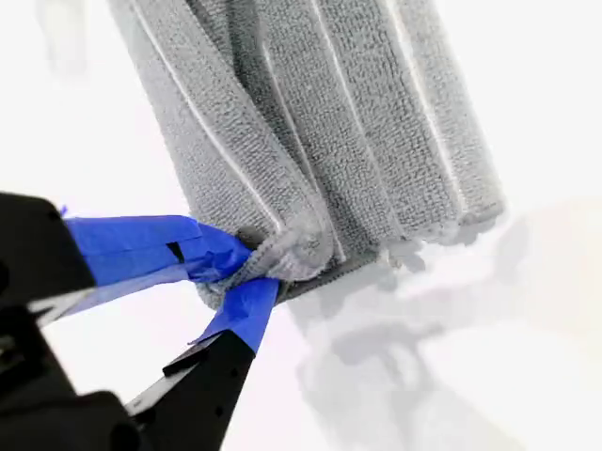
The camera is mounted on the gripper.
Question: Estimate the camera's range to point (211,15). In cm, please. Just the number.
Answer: 15.2

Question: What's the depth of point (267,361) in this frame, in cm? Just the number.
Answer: 20.9

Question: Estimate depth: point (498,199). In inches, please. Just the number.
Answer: 5.9

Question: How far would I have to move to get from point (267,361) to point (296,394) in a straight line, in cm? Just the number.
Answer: 2.1

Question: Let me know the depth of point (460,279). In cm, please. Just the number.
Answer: 16.3

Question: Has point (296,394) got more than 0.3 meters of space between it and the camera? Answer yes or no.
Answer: no

